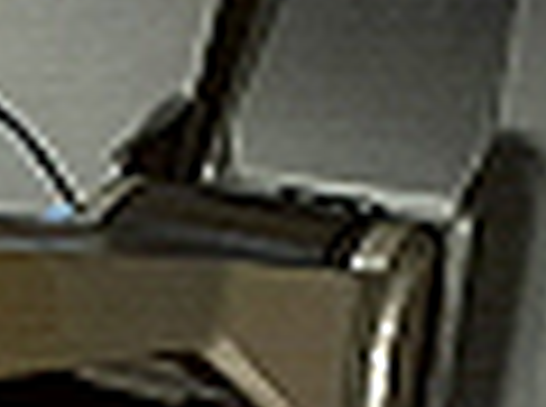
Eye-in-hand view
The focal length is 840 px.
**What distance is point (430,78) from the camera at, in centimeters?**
48.2 cm

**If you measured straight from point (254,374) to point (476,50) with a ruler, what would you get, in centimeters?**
25.6 cm

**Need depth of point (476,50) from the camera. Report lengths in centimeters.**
47.4 cm

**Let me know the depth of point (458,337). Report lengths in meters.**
0.407 m

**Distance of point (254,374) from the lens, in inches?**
12.1 in

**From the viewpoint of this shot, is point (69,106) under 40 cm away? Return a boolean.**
false

